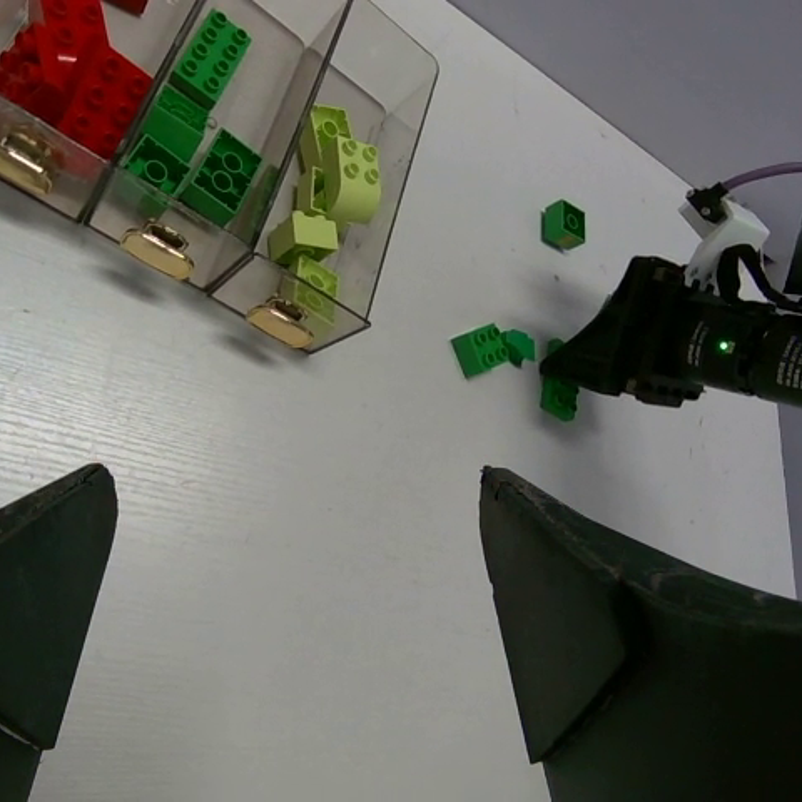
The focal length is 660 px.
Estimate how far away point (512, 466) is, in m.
0.504
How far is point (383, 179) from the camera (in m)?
0.450
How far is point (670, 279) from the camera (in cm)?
44.6
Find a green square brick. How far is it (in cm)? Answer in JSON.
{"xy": [562, 221], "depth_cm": 56.7}
